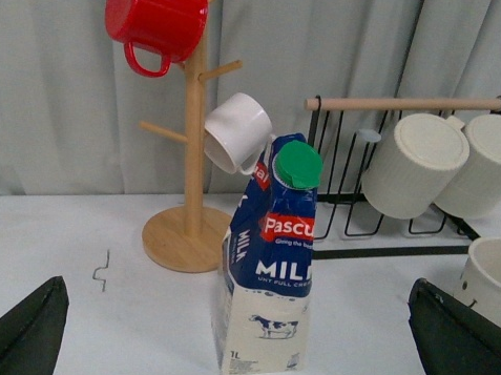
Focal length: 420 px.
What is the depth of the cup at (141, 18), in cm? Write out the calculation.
Physical size ≈ 8.8 cm
Endpoints: (105, 7), (200, 38)
Apparent size = √((200 - 105)² + (38 - 7)²) = 100 px
Distance from the camera = focal length · physical size / apparent size = 420 · 8.8 / 100 = 37.0 cm
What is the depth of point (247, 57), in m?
0.493
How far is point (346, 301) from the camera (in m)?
0.451
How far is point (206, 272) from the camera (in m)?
0.485
